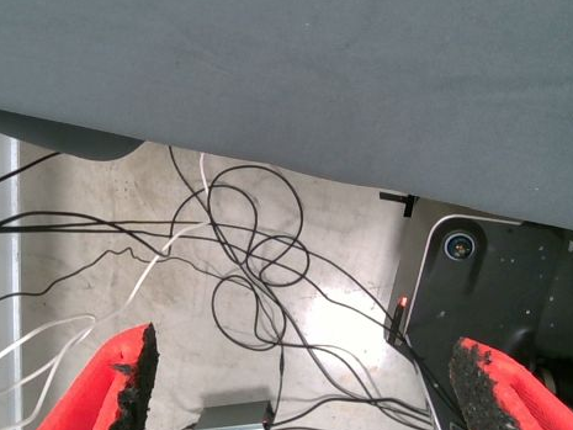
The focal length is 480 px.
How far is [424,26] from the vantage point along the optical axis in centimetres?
22.6

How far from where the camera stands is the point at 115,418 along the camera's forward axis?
0.069m

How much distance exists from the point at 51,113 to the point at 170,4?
91 mm

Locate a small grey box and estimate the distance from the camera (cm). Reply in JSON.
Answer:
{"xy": [231, 421], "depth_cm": 134.3}

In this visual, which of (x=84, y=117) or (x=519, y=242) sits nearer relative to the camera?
(x=84, y=117)

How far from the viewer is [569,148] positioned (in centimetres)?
23.0

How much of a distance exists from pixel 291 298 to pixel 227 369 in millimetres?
314

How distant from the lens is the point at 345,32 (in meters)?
0.231

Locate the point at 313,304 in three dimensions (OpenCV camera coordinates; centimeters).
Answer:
(7.1, 23.9, 127.7)

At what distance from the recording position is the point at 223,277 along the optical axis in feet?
4.261

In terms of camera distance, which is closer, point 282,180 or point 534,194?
point 534,194

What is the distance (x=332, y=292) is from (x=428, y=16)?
1.078 m

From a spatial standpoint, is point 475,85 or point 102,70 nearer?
point 475,85

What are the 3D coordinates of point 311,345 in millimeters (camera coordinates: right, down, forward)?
(67, 359, 1313)

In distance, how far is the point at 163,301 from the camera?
1357mm

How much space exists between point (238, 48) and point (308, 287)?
1064mm

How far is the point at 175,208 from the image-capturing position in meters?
1.268

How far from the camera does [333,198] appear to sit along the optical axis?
119.7cm
